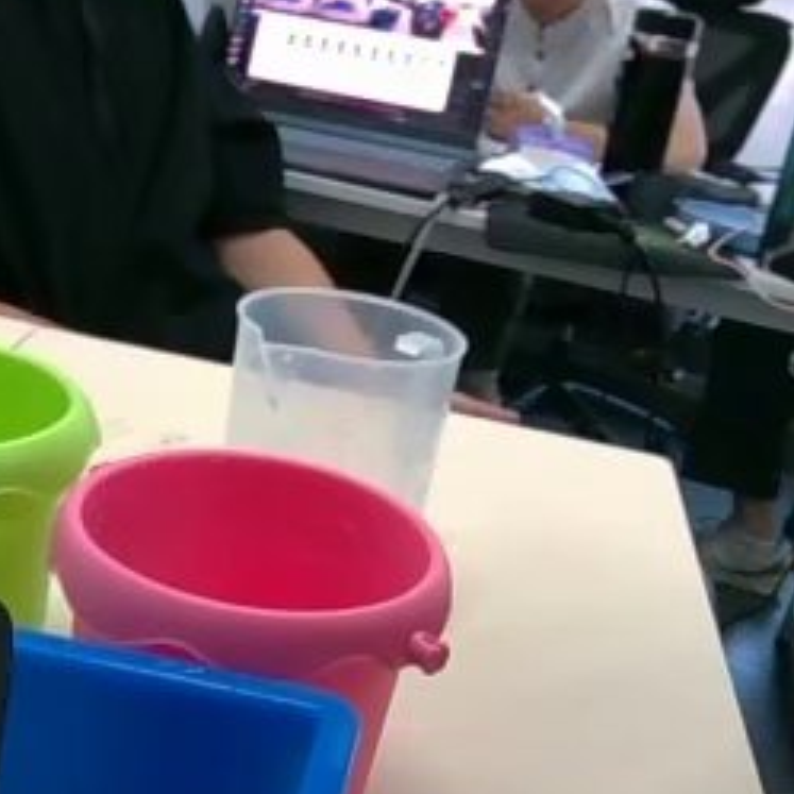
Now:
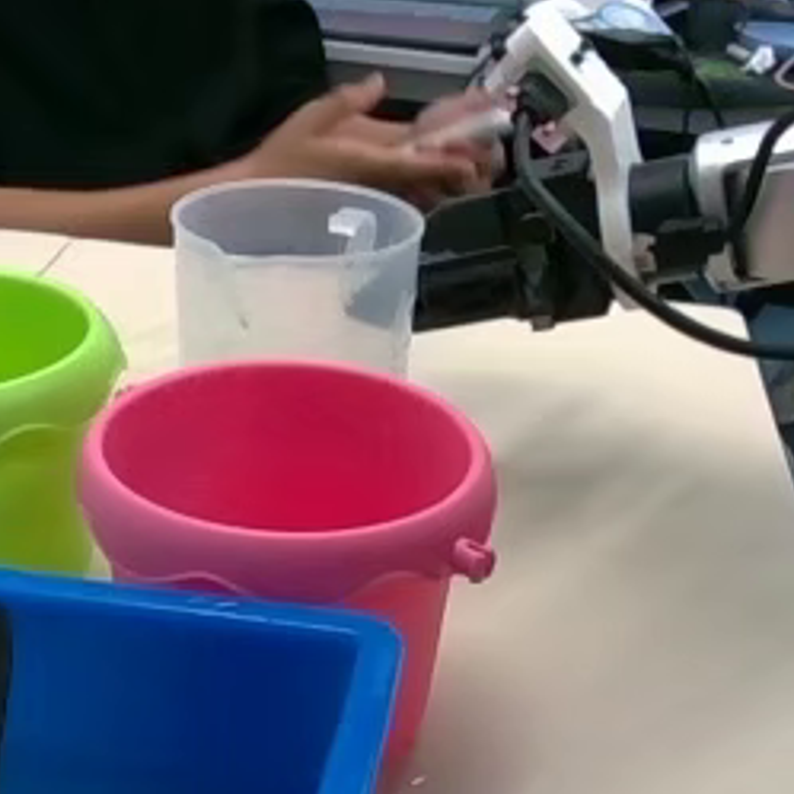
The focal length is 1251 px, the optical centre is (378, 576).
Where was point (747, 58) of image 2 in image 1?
[684, 232]
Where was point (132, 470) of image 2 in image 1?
[107, 537]
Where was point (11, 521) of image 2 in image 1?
out of view
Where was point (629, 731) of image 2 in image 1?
out of view
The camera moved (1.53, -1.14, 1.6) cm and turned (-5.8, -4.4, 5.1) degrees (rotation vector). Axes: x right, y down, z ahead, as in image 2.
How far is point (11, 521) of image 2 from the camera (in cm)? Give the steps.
Match in image 1: out of view, so can't triangulate
Depth ≈ 37.7 cm
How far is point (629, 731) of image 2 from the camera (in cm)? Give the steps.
Match in image 1: out of view, so can't triangulate
Depth ≈ 38.6 cm
